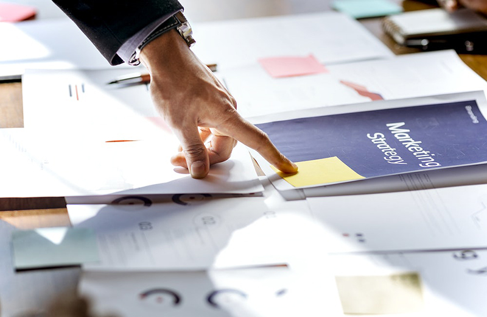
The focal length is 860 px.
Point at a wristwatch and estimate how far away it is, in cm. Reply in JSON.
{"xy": [162, 29], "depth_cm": 89.2}
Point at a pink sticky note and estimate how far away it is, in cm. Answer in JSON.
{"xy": [291, 66], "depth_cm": 118.8}
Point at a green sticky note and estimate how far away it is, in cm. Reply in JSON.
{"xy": [53, 247], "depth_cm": 77.2}
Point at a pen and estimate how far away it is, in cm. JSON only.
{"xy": [144, 76], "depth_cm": 113.5}
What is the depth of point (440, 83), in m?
1.125
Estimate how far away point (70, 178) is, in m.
0.870
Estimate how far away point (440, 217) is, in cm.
84.2
